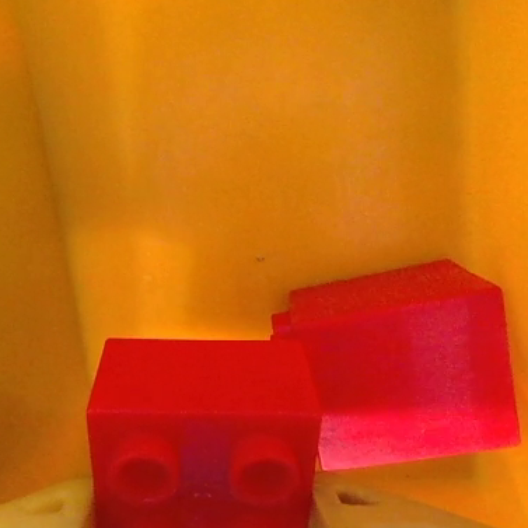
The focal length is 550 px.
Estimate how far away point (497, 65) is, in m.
0.104
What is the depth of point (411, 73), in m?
0.120
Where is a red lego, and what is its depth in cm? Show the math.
Position in the image: (205, 427)
Edges: (94, 485), (311, 485)
Size in the image = 311 − 94 = 217 px
Real size ≈ 3.2 cm
Distance from the camera = focal length × real size / size in the image = 550 × 3.2 / 217 = 8.1 cm
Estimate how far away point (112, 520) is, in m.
0.083
